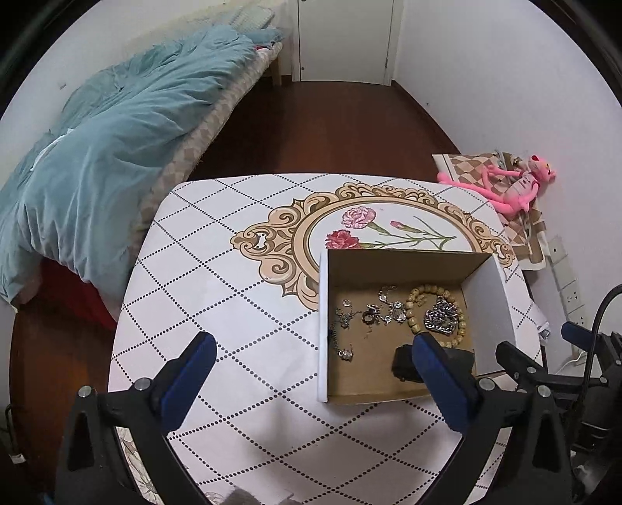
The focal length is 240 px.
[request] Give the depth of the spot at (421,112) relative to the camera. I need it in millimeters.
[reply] Roughly 1354 millimeters.
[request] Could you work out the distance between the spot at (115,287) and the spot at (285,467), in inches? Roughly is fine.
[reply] Roughly 12 inches.
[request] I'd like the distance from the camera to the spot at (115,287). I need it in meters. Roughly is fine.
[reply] Roughly 0.25 meters.
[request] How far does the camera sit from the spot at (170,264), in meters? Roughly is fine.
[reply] Roughly 0.27 meters.
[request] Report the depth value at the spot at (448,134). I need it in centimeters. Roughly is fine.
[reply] Roughly 112 centimeters.
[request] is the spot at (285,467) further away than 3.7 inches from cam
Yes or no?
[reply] Yes.
